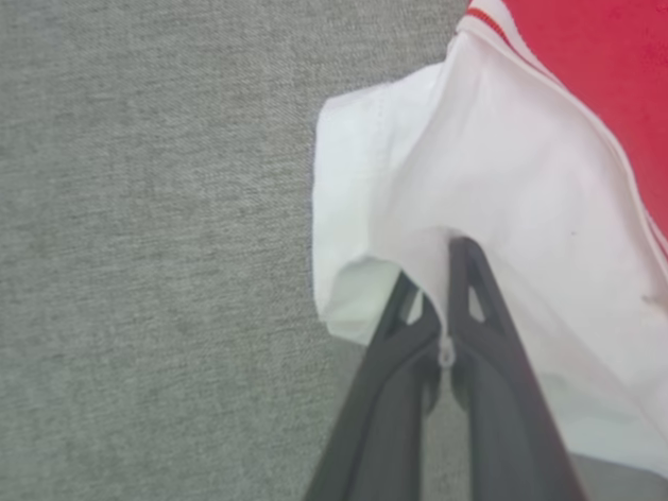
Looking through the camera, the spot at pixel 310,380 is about 15.2 cm away.
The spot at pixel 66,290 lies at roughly 15.9 cm from the camera.
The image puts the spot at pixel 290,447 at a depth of 15.2 cm.
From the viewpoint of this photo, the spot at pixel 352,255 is 14.5 cm away.
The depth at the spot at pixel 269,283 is 15.5 cm.
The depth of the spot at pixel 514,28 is 15.2 cm.
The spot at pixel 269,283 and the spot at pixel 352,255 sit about 2.6 cm from each other.
